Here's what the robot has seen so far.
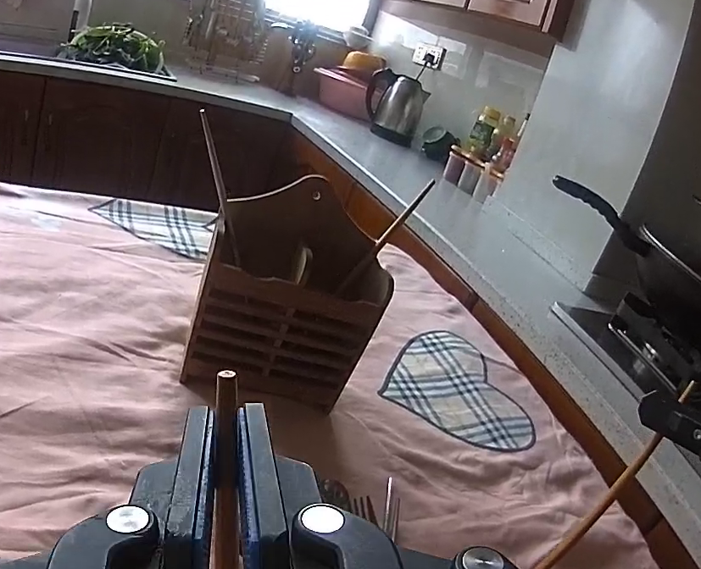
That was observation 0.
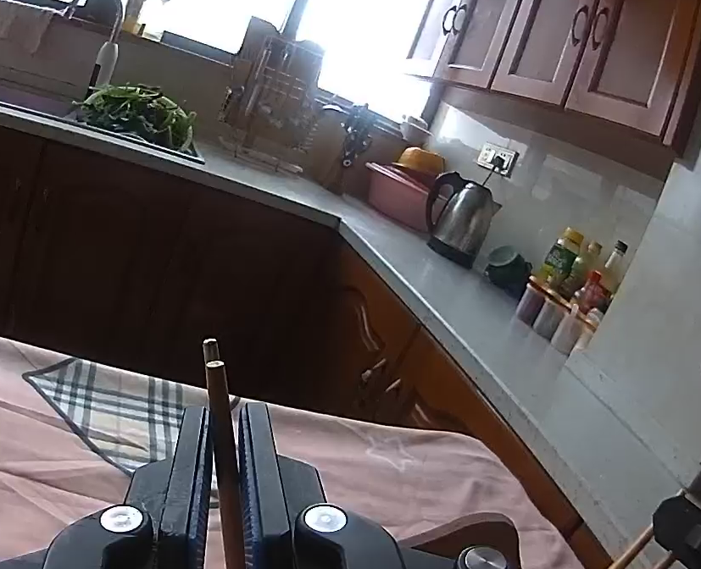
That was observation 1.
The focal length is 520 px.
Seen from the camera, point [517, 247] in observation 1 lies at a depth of 146.7 cm.
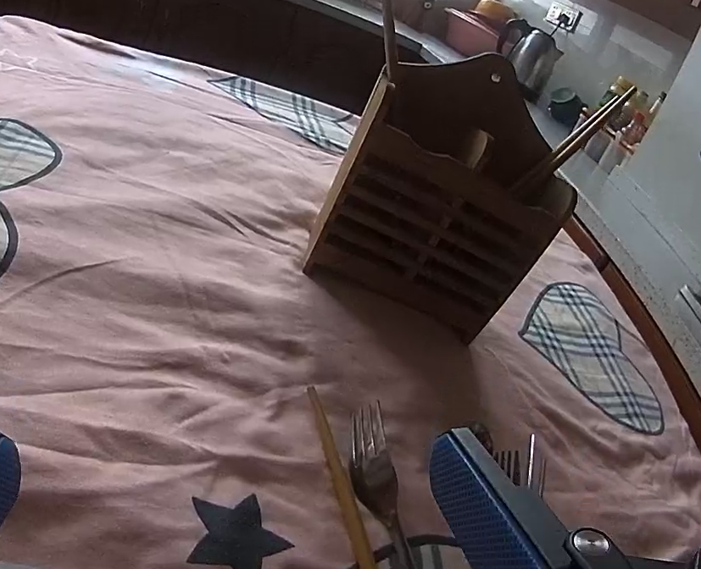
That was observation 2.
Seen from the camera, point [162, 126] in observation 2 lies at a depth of 42.1 cm.
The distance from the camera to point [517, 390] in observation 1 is 70.5 cm.
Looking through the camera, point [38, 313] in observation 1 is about 111.2 cm away.
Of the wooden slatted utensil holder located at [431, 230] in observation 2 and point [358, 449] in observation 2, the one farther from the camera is the wooden slatted utensil holder located at [431, 230] in observation 2.
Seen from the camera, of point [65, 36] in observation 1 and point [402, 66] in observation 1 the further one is point [402, 66] in observation 1.
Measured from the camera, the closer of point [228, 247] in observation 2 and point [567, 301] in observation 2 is point [228, 247] in observation 2.
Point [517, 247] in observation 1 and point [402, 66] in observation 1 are 77.3 cm apart.
